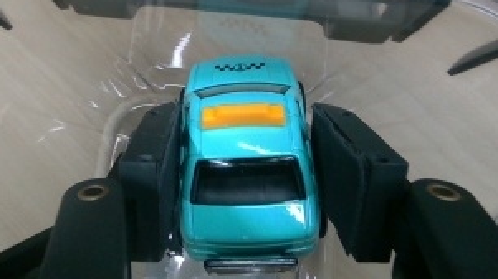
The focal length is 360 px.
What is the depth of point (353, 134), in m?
0.080
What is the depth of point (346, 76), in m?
0.208
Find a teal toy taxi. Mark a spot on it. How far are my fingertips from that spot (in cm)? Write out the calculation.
Where the fingertips would meet: pixel (244, 127), depth ≈ 11.2 cm
Teal toy taxi: pixel (249, 203), depth ≈ 8.5 cm
Forward = object depth − fingertip depth = 8.5 − 11.2 = -2.7 cm
Right of the fingertips ≈ -0.1 cm
Down from the fingertips ≈ 1.6 cm
Straight-line distance = √(forward² + right² + down²) = √((-2.7)² + (-0.1)² + 1.6²) = 3.1 cm
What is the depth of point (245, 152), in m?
0.087
